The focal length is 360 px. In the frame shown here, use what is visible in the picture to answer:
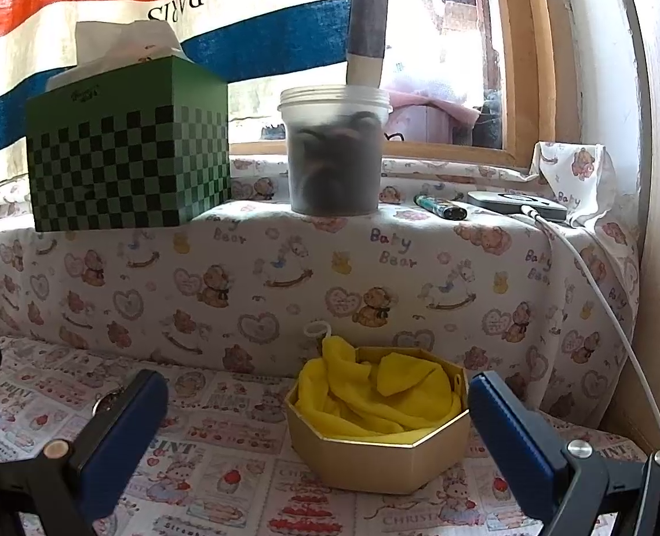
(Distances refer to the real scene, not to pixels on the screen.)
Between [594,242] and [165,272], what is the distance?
1.231 feet

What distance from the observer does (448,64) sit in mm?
404

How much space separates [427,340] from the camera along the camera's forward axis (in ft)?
0.951

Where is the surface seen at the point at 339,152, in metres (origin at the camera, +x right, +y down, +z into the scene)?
(0.007, -0.089, 0.266)

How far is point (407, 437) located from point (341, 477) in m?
0.045

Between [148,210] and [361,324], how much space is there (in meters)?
0.193

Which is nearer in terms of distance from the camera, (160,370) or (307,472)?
(307,472)

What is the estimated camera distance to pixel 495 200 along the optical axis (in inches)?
11.57

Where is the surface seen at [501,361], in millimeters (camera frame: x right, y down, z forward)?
(156, 84, 289)

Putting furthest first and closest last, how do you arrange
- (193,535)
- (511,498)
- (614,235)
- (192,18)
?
(192,18), (614,235), (511,498), (193,535)

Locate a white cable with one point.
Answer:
(602,298)

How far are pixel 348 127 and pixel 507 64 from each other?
11.05 inches

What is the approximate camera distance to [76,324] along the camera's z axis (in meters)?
0.306

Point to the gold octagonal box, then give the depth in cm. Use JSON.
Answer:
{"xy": [379, 449], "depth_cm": 16.8}

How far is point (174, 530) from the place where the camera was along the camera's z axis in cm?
14.2

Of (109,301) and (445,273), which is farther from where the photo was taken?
(109,301)

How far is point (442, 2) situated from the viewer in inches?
14.62

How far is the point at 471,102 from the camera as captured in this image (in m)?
0.423

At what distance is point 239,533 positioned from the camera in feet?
0.488
